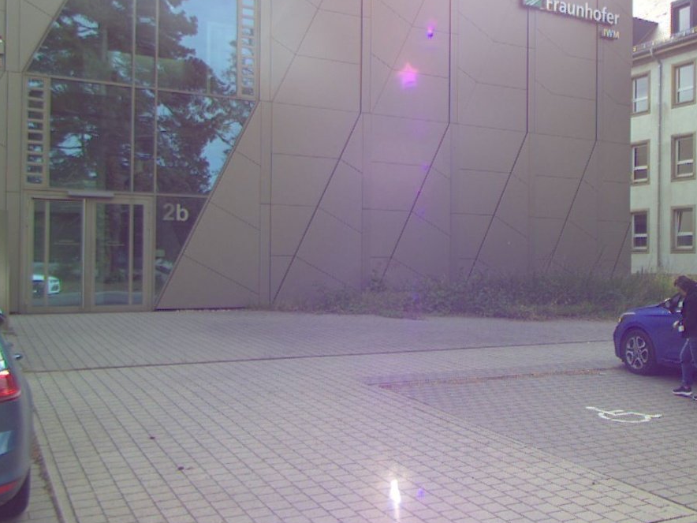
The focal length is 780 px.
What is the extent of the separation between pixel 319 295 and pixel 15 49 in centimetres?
829

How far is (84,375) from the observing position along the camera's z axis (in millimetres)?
9294

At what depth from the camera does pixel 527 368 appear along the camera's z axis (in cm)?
1032

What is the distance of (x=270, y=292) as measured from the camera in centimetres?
1911

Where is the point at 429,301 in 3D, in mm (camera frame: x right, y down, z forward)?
(2019, 940, 18910)

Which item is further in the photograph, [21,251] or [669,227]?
[669,227]

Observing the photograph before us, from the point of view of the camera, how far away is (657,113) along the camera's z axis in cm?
3820

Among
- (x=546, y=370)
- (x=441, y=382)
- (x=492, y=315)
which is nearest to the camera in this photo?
(x=441, y=382)

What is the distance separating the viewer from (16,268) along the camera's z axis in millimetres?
17065

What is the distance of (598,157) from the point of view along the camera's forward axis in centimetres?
2392

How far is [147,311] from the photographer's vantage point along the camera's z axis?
16455 mm

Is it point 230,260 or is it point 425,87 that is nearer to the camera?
point 230,260

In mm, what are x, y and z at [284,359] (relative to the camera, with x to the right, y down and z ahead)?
(-857, 1290, 10781)

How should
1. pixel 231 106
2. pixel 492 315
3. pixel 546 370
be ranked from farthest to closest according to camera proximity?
pixel 231 106, pixel 492 315, pixel 546 370

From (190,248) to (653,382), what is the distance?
12005 mm

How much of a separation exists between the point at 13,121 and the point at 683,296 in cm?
1405

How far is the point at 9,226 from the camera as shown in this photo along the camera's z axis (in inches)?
668

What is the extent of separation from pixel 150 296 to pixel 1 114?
4811 millimetres

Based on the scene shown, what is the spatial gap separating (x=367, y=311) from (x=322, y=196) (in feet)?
12.7

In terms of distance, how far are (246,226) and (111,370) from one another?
956 centimetres

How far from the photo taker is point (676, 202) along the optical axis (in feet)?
122

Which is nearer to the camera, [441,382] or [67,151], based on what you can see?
[441,382]

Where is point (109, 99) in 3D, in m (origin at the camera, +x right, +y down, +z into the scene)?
(-10.82, -7.12, 36.60)
